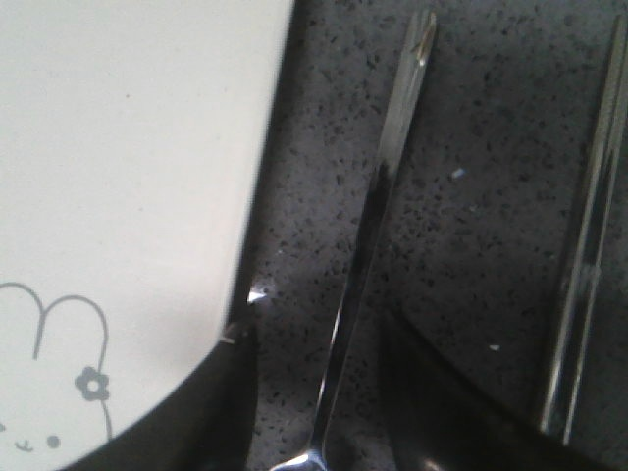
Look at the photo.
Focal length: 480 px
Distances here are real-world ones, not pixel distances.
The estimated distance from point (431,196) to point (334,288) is 4.3 cm.
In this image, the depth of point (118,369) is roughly 15.9 cm.
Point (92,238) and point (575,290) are 15.4 cm apart.
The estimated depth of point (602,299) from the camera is 14.9 cm.
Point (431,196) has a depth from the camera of 15.3 cm.
